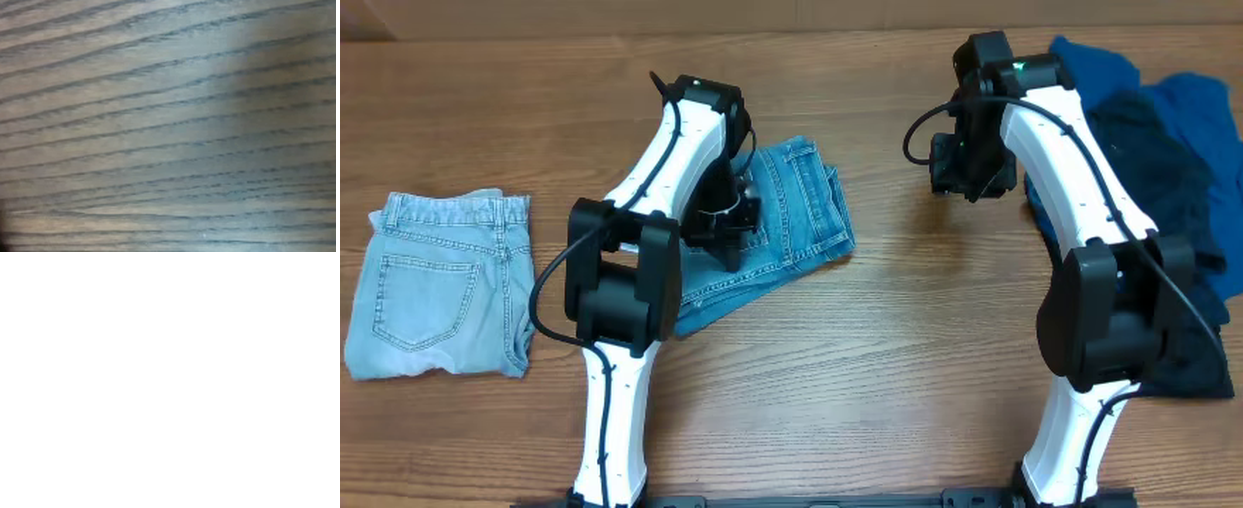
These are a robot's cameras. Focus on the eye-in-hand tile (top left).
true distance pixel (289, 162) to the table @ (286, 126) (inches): 0.7
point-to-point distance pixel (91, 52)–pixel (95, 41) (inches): 0.2
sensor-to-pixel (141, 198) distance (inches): 7.9
